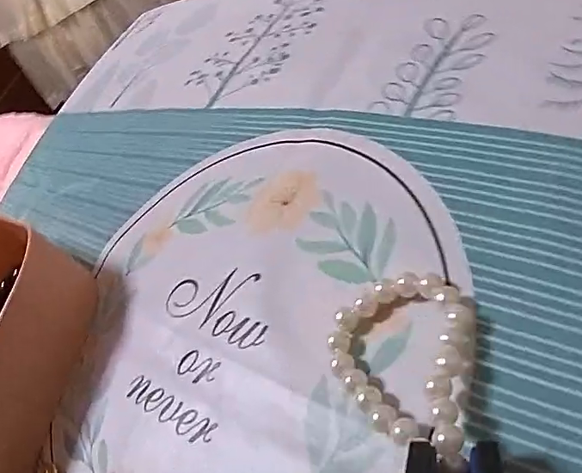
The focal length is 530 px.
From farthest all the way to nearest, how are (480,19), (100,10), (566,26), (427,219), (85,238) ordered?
(100,10), (85,238), (480,19), (566,26), (427,219)

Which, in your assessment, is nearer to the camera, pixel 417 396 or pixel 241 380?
pixel 417 396

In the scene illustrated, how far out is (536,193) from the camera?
5.93 inches

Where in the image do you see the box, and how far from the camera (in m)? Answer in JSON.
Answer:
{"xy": [20, 382], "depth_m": 0.209}

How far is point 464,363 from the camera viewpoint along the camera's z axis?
132mm

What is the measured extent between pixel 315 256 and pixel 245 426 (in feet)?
0.202

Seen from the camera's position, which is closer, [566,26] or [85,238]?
[566,26]

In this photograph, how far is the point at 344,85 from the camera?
0.756ft

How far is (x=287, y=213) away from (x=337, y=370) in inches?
2.79

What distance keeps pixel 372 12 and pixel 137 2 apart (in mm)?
1237

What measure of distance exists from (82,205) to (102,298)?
0.089 metres

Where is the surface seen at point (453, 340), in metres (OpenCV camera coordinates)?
(0.044, 0.028, 0.136)

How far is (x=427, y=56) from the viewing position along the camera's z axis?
21.5 cm

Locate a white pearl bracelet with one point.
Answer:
[376, 408]

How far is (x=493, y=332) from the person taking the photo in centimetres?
13.4

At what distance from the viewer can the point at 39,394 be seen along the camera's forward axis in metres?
0.216

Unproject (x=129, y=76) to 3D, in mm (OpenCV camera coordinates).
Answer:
(-132, -125, 387)

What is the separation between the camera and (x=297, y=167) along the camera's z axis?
0.214 meters

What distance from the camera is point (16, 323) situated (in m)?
0.207
